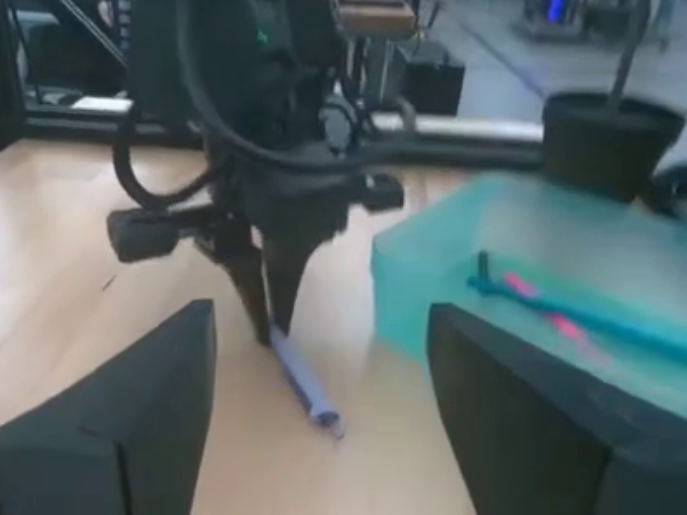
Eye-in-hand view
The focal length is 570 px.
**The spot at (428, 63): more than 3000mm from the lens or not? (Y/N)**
N.

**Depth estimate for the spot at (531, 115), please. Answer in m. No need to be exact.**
The camera sees the spot at (531, 115) at a depth of 3.02m.

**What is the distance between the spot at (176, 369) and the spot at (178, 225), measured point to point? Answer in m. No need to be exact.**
The segment joining the spot at (176, 369) and the spot at (178, 225) has a length of 0.26m.

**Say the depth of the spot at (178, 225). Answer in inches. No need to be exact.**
The spot at (178, 225) sits 13in from the camera.

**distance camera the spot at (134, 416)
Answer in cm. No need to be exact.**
In camera coordinates, the spot at (134, 416) has a depth of 6cm.

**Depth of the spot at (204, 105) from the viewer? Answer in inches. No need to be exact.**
In camera coordinates, the spot at (204, 105) has a depth of 10in.

